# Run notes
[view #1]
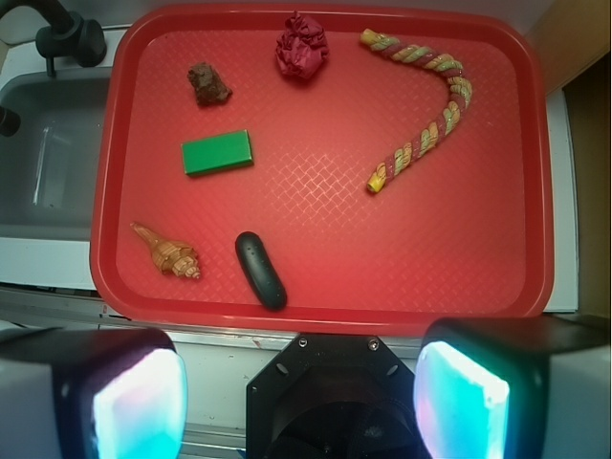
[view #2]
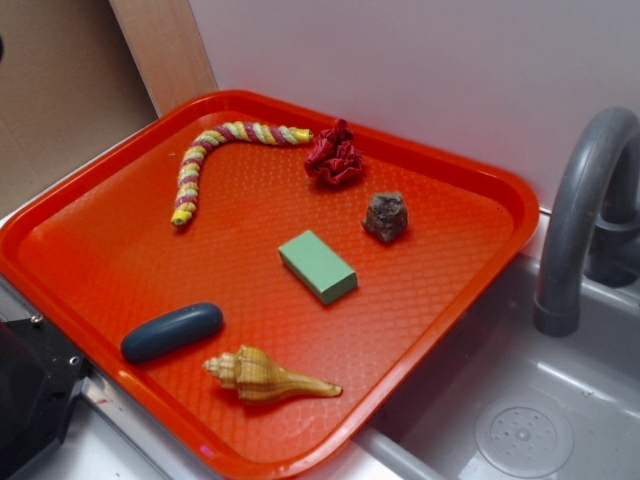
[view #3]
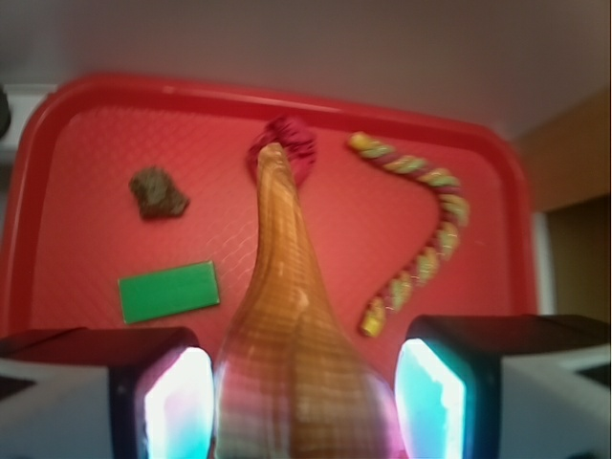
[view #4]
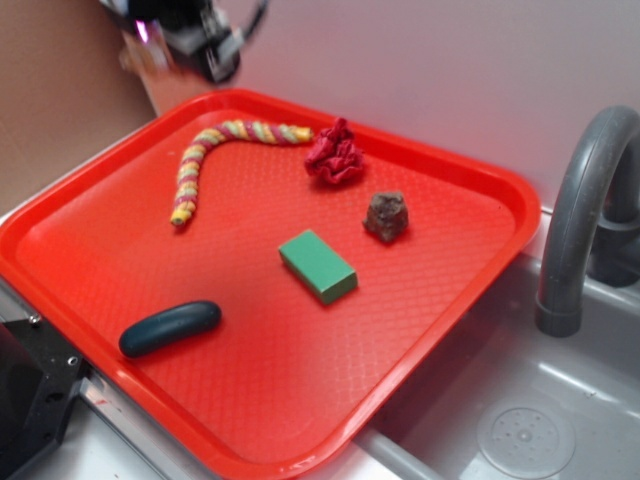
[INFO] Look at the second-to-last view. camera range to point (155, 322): 20.8 cm
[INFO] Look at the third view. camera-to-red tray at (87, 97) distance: 22.2 cm
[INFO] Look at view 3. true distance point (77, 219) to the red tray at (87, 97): 9.1 cm
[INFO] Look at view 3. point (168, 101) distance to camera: 23.5 cm
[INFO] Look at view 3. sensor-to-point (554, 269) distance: 29.0 cm
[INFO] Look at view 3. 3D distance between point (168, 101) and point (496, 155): 29.4 cm
